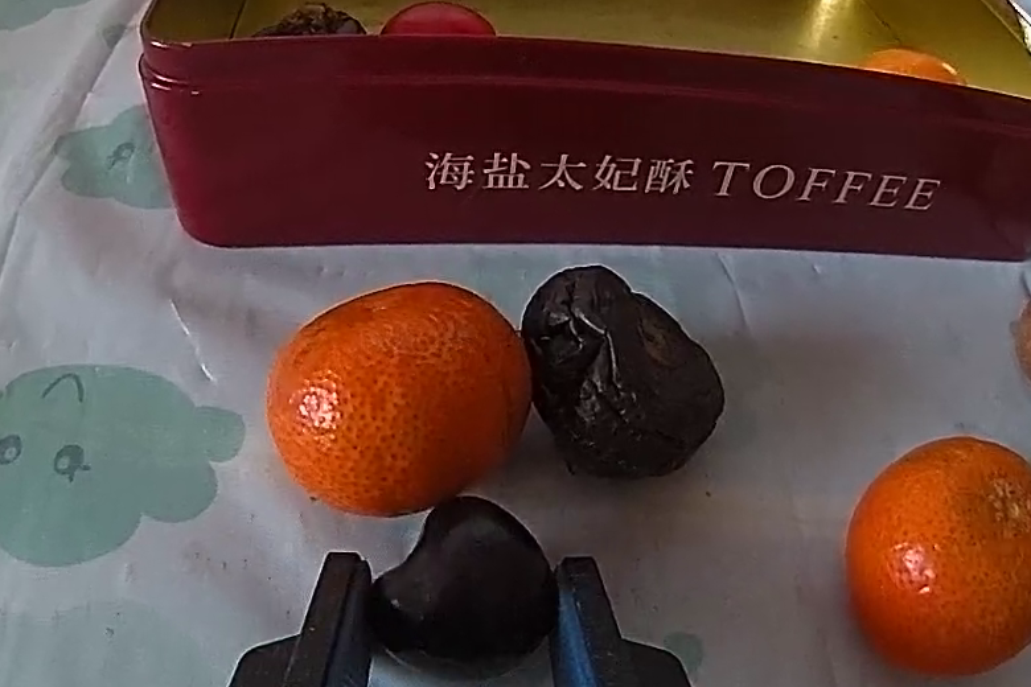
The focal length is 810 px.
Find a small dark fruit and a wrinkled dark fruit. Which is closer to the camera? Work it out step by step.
Small dark fruit: pixel (316, 11), depth ≈ 18.6 cm
Wrinkled dark fruit: pixel (624, 393), depth ≈ 12.6 cm
Compare the depths: 12.6 < 18.6
Answer: wrinkled dark fruit
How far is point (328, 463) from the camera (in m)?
0.117
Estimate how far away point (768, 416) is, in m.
0.153
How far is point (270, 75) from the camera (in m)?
0.143
